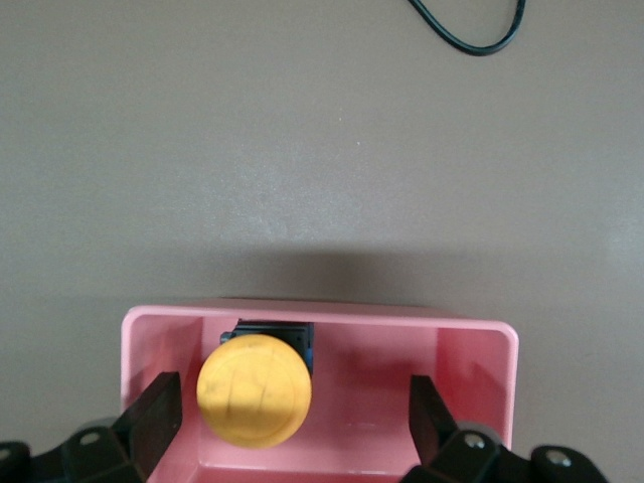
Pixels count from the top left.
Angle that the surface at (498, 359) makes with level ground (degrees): 84
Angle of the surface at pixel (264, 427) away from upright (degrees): 86
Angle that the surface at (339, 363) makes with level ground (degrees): 2
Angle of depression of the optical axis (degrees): 90
